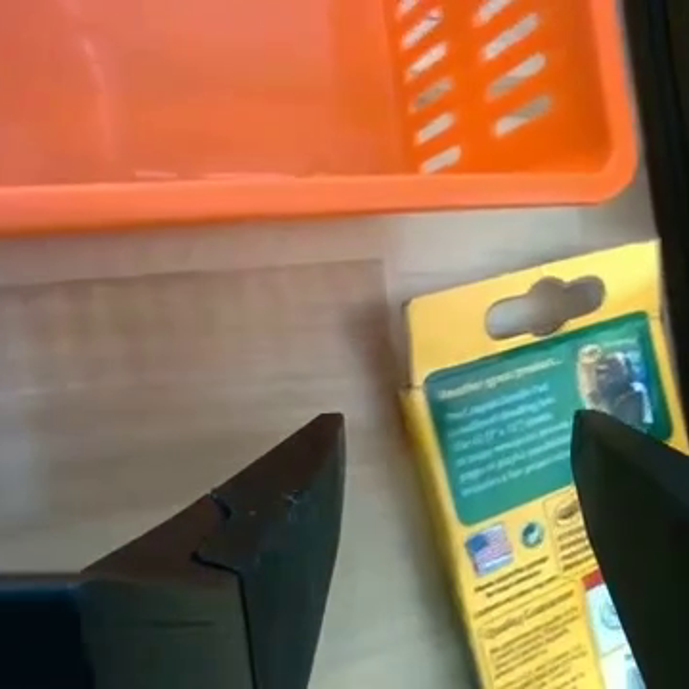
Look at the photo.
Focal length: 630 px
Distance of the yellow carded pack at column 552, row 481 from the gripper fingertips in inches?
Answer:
about 1.6 in
